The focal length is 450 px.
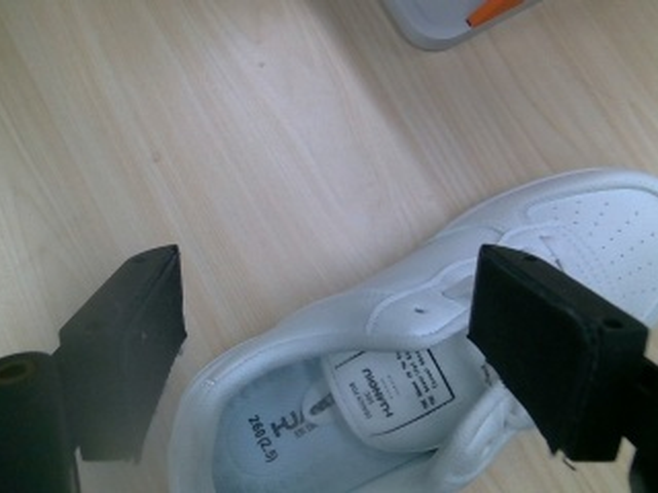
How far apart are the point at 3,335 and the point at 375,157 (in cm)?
23.5

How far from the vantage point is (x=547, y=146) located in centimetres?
28.7

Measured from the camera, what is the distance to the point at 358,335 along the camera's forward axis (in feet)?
0.550

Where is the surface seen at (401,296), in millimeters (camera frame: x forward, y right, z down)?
(178, 28, 20)

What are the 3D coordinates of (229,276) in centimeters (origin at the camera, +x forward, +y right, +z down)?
(25.1, -5.7, 1.7)

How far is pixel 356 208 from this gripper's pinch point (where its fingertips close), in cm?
15.7

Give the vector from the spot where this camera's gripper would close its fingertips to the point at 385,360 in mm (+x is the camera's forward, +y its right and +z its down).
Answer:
(82, 26, 43)

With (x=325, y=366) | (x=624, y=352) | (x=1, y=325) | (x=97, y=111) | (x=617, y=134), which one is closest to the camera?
(x=624, y=352)

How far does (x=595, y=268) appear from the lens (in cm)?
20.4

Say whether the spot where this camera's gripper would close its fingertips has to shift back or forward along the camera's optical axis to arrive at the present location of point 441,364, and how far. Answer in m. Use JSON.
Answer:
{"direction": "forward", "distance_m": 0.084}

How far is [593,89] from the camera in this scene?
11.66 inches

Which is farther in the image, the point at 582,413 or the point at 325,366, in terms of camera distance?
the point at 325,366

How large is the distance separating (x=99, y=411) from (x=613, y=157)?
0.320 meters

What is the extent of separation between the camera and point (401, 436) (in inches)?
7.67

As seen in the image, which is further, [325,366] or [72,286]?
[72,286]

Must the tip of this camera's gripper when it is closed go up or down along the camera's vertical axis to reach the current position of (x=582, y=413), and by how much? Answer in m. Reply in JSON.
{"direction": "down", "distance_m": 0.021}

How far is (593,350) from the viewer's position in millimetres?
73

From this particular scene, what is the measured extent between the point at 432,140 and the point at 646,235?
118 millimetres

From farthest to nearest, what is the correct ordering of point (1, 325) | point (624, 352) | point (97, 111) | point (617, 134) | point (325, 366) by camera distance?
point (617, 134), point (97, 111), point (1, 325), point (325, 366), point (624, 352)

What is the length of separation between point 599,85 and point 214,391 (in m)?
0.295

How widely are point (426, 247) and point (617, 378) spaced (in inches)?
5.34

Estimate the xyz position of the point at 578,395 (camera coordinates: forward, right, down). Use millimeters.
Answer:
(75, 40, 24)

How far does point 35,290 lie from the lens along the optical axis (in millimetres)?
235

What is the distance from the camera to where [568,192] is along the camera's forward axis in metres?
0.222

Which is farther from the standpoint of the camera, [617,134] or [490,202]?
[617,134]

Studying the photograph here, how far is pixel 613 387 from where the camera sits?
7.4 centimetres

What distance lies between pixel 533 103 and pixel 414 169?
0.291 ft
